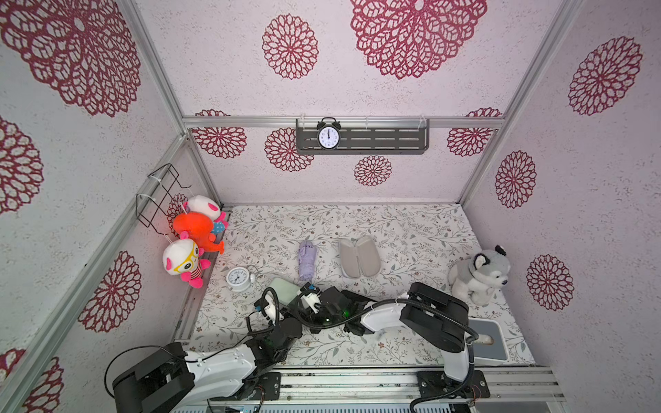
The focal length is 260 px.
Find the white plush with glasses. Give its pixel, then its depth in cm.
(182, 256), 81.9 cm
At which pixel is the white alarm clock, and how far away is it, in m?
(238, 279), 0.945 m
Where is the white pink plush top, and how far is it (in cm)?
(209, 207), 96.0 cm
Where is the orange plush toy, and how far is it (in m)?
(190, 224), 0.912 m
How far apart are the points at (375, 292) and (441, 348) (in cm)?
39.6
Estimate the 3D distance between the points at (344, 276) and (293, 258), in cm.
23.5
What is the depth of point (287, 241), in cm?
110.1
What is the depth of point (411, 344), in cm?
83.8
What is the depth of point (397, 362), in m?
0.803
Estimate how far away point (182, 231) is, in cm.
85.1
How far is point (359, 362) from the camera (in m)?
0.804
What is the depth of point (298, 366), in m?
0.803
